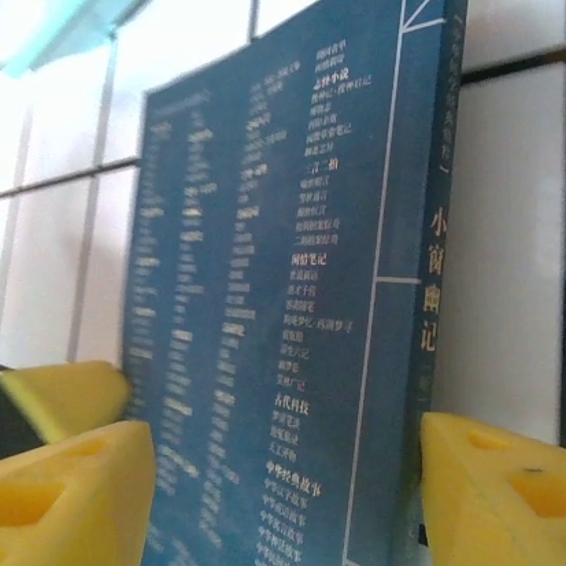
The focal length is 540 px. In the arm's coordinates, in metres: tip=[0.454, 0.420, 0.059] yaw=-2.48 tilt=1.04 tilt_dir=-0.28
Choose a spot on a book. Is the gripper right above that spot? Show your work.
Book: pixel (272, 296)
Going straight down, the gripper lands at: (355, 442)
Offset right in the picture ≈ -0.023 m
Offset up in the picture ≈ 0.033 m
Picture right, in the arm's axes = (cos(yaw), sin(yaw)) = (cos(-2.48), sin(-2.48)) = (-0.789, -0.614)
Picture up, in the arm's axes = (-sin(yaw), cos(yaw)) = (0.614, -0.789)
Move = offset right × picture right + offset up × picture up = -0.023 × (-0.789, -0.614) + 0.033 × (0.614, -0.789) = (0.038, -0.012) m
Target = tip + move = (0.454, 0.420) + (0.038, -0.012) = (0.492, 0.408) m
Length of the move = √(0.038² + (-0.012)²) = 0.040 m
Lined up (within 0.02 m)? 0.040 ≥ 0.02, so no
